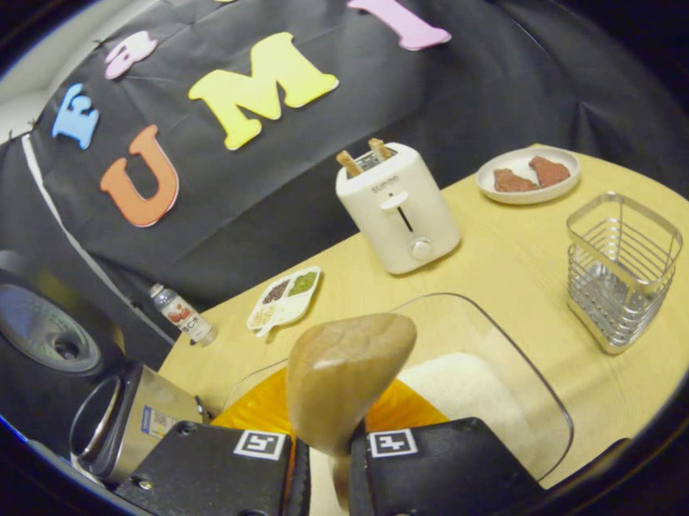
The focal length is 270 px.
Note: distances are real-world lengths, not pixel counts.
line length the spot at (x=100, y=276) to the spot at (x=500, y=397):
117 centimetres
line length the spot at (x=231, y=136) to the spot at (x=523, y=409):
85 centimetres
line length the spot at (x=507, y=381) to the spot at (x=464, y=238):
27 centimetres
depth of the spot at (x=100, y=276):
69 centimetres
farther from camera (the spot at (x=231, y=136) vs the spot at (x=500, y=397)):
the spot at (x=231, y=136)
the spot at (x=507, y=381) depth:
17 centimetres
depth to the spot at (x=464, y=238):
39 centimetres
the spot at (x=523, y=409) distance from viewpoint:
14 centimetres
